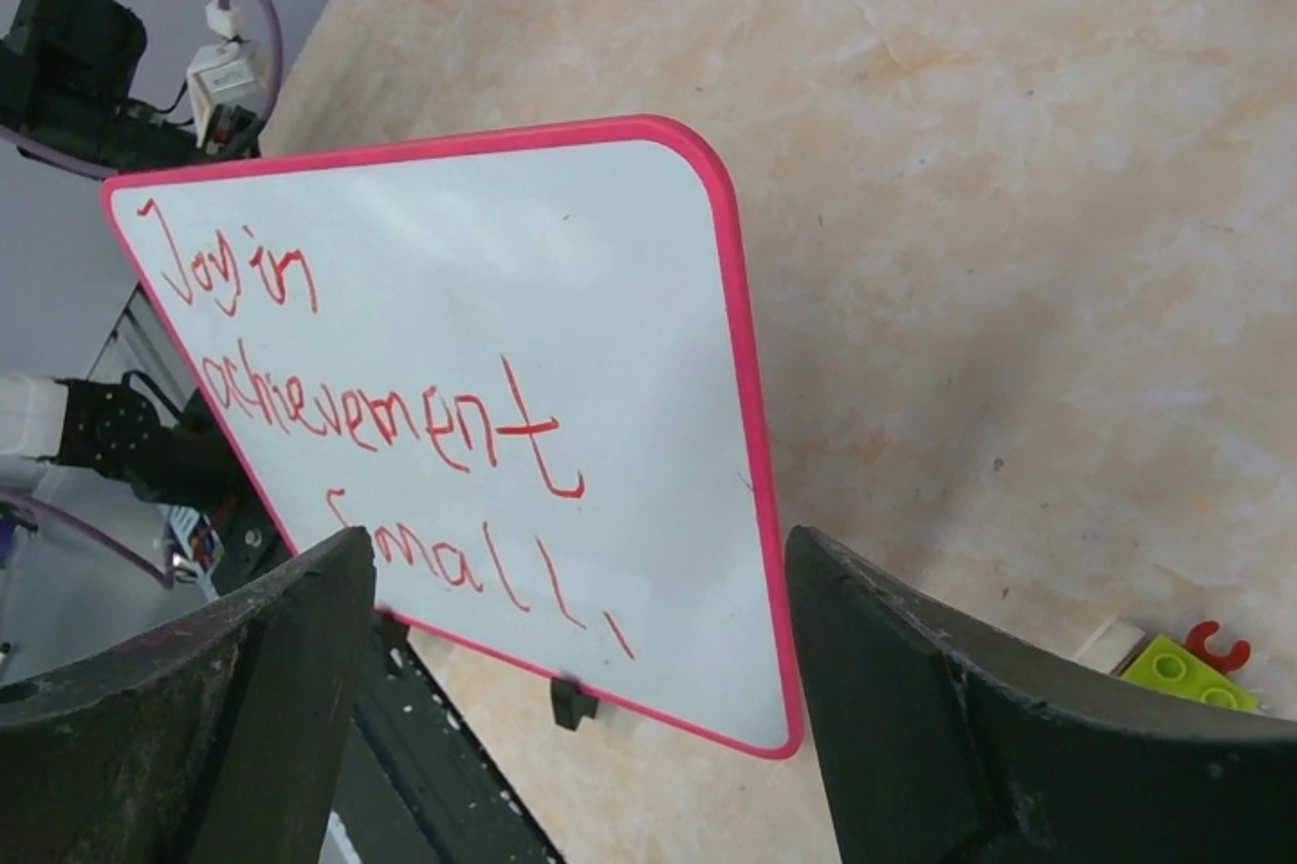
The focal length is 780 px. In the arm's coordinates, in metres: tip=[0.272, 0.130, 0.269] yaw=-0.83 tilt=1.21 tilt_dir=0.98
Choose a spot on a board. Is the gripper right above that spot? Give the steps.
Board: at (457, 305)
Spot straight below the gripper: (882, 610)
Error right in the picture ≈ -0.103 m
Error up in the picture ≈ 0.105 m
Picture right, in the arm's axes = (cos(yaw), sin(yaw)) = (cos(-0.83), sin(-0.83)) = (0.675, -0.738)
Picture up, in the arm's axes = (-sin(yaw), cos(yaw)) = (0.738, 0.675)
Move = error right × picture right + error up × picture up = -0.103 × (0.675, -0.738) + 0.105 × (0.738, 0.675) = (0.008, 0.147) m
New position = tip + move = (0.272, 0.130) + (0.008, 0.147) = (0.280, 0.277) m
Distance to move = √(0.008² + 0.147²) = 0.147 m
Lined up (within 0.02 m)? 0.147 ≥ 0.02, so no
